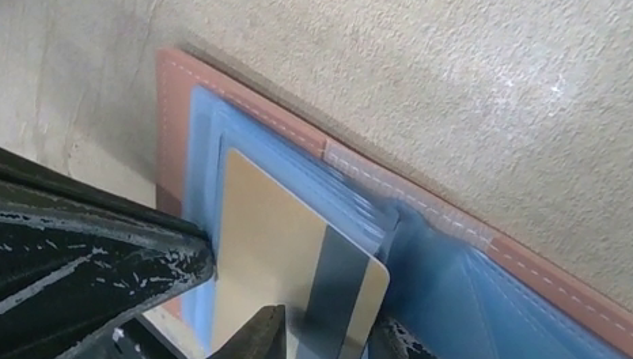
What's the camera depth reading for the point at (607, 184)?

The camera is 10.3 cm from the point at (607, 184).

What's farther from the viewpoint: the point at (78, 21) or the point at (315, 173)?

The point at (78, 21) is the farther one.

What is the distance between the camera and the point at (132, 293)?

I'd estimate 16.0 cm.

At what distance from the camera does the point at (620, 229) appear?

10.4 cm, roughly.

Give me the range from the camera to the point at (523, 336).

12.2 cm or so.

